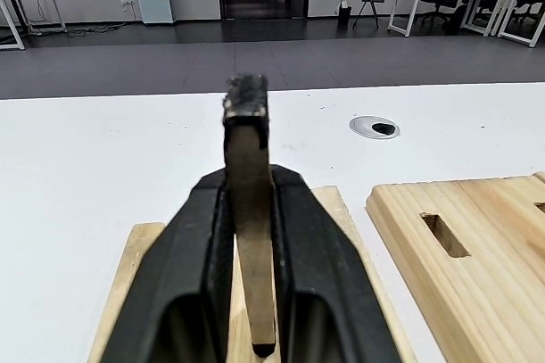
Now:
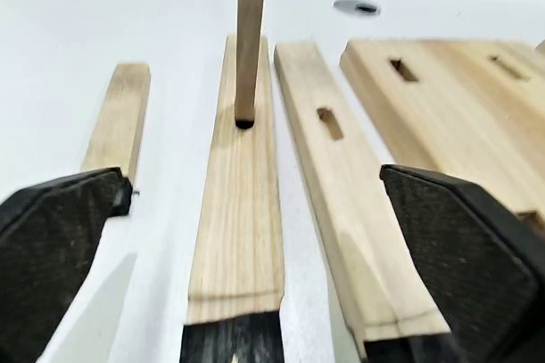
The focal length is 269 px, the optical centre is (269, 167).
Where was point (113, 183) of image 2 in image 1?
on the gripper
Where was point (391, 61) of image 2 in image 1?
[426, 217]
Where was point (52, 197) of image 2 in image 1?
on the gripper
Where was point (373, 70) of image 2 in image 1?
[409, 234]
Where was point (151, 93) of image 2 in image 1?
hidden
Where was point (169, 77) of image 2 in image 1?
hidden
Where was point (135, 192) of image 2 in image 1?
out of view
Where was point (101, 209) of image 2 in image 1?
on the gripper
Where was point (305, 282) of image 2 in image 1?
out of view
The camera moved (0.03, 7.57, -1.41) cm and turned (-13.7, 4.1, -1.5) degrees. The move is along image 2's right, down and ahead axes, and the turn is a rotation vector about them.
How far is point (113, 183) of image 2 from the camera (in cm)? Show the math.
Match in image 1: it moves with the camera, so can't triangulate
Depth ~ 9.2 cm
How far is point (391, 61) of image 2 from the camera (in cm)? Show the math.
Match in image 1: (426, 217)
Lens distortion: small
Corrected for the turn = (426, 217) rotated by (13.7, -4.1, 1.5) degrees = (398, 155)
Shift in y = 155 - 61 = 94 px
Pixels from centre = 155 - 167 = -12 px
Depth = (focal length * move down - pixels from centre * move ahead) / shift = (269 * 7.57 - (-12) * (-1.41)) / 94 = (2036.33 - 16.92) / 94 = 2019.41 / 94 = 21.5 cm
